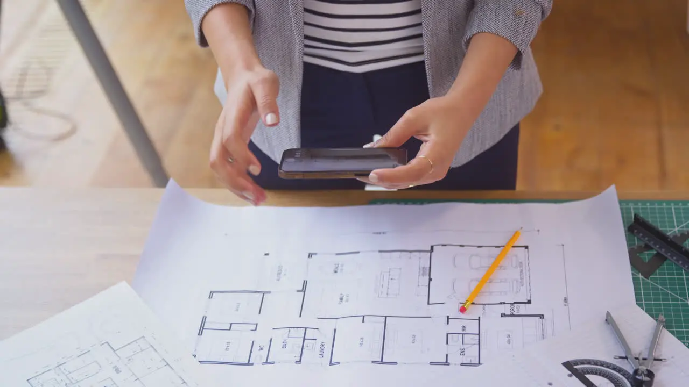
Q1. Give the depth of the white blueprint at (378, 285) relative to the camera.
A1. 1.220 m

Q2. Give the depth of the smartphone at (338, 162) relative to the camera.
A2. 1.150 m

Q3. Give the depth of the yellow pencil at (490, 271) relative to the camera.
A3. 1.212 m

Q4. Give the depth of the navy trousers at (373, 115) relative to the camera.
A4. 1.381 m

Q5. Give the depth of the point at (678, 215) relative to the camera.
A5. 1.265 m

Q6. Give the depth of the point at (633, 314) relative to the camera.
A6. 1.149 m

